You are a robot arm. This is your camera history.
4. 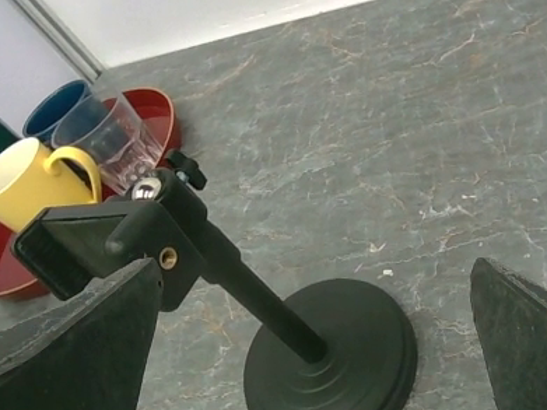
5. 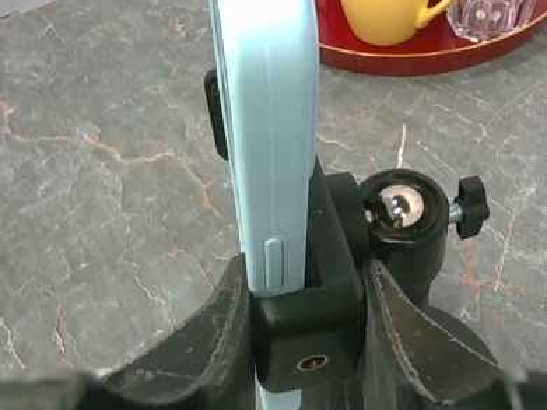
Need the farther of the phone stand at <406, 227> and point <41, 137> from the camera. point <41, 137>
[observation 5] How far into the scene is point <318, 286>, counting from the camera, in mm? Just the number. 118
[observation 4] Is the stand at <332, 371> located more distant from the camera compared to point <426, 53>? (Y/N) N
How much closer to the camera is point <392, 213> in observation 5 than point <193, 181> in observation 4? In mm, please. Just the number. 85
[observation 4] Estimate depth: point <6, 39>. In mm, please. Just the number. 857
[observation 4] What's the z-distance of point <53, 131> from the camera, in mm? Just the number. 591
